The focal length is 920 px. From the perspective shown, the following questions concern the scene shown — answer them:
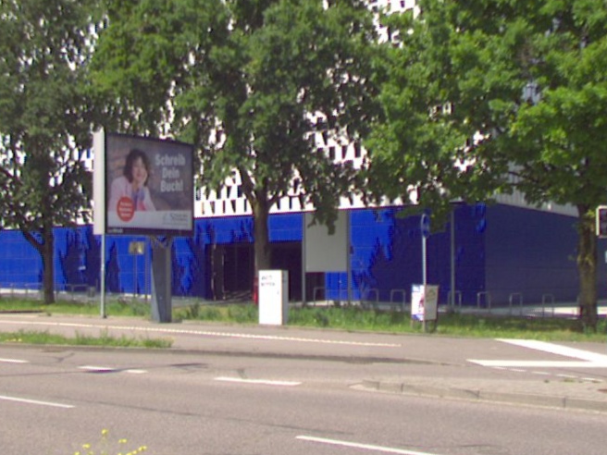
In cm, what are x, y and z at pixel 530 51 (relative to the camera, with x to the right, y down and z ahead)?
(563, -431, 2415)

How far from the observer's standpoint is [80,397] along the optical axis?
11350 mm

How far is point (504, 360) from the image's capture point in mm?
19773

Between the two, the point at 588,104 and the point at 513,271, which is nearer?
the point at 588,104

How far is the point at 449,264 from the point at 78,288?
24.1 m

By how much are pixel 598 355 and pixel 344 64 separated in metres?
11.6

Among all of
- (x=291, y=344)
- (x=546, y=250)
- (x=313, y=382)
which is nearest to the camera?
(x=313, y=382)

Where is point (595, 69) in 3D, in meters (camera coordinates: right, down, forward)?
(6.99, -3.71, 23.44)

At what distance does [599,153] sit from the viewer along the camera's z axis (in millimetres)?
24240

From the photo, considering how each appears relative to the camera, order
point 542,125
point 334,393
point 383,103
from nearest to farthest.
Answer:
point 334,393 < point 542,125 < point 383,103

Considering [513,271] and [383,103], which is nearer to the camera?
[383,103]

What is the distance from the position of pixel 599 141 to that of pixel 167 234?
475 inches

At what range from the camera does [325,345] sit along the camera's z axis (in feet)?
71.7

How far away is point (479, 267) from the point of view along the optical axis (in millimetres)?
42710

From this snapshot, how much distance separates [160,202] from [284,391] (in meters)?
15.8

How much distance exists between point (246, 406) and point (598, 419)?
376cm

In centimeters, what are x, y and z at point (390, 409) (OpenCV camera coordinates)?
(95, 198, 1046)

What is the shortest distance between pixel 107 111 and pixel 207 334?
44.7 ft

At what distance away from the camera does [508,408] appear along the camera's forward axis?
1066 centimetres

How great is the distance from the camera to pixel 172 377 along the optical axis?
1417 cm

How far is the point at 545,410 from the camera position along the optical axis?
10.5 metres

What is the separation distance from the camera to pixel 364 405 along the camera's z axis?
10.8m
